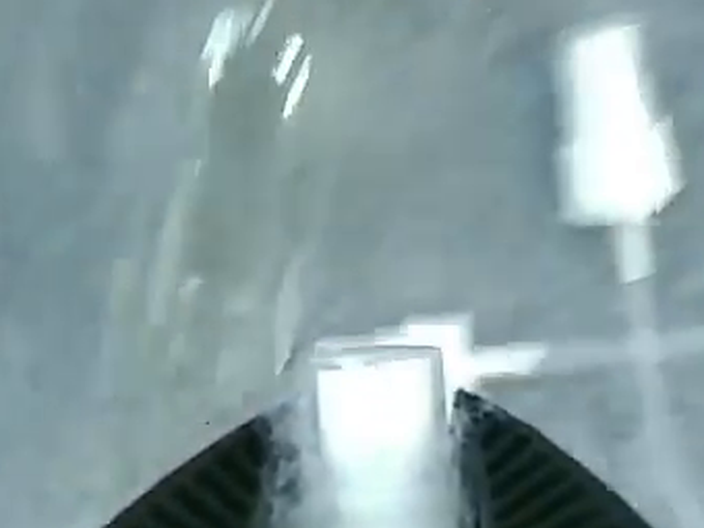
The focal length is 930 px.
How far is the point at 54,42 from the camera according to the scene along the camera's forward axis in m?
0.221

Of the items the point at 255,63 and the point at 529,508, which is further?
the point at 255,63

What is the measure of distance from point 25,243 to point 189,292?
43mm

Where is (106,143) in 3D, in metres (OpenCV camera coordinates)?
(-0.059, -0.029, 0.228)

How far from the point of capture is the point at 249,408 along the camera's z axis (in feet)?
0.811

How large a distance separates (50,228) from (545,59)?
12.7 cm

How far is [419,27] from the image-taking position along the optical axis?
21.2 centimetres

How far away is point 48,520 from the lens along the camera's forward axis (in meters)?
0.265

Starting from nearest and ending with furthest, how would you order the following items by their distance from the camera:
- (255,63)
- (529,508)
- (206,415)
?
(529,508) < (255,63) < (206,415)

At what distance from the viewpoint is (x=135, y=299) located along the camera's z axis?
0.240 metres

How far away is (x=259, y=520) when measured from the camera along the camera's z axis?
0.109m

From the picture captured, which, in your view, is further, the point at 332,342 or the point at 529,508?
the point at 332,342

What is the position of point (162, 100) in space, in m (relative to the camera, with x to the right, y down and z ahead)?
(-0.045, -0.039, 0.223)

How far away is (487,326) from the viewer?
0.766 ft

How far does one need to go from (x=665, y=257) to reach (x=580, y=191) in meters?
0.027

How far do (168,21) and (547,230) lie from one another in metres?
0.101

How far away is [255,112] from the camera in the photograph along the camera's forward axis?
222mm

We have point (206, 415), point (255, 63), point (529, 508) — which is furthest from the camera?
point (206, 415)

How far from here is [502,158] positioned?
22.0 cm

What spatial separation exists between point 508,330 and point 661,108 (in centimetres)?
6.4

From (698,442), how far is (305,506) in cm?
15.4

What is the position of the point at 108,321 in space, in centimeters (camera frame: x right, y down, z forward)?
(-6.3, 1.5, 24.3)

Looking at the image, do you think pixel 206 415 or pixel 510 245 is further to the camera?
pixel 206 415
